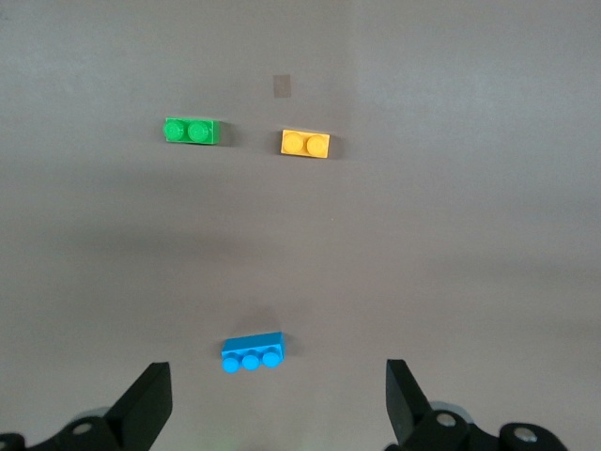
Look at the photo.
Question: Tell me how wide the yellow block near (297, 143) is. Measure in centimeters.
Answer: Around 3.1 cm across.

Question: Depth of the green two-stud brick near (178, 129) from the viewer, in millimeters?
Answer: 468 mm from the camera.

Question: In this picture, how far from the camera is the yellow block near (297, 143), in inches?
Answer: Its depth is about 18.7 in.

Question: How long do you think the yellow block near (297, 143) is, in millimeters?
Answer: Best guess, 61 mm.

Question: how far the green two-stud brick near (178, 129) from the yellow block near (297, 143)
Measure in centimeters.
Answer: That's roughly 15.4 cm.

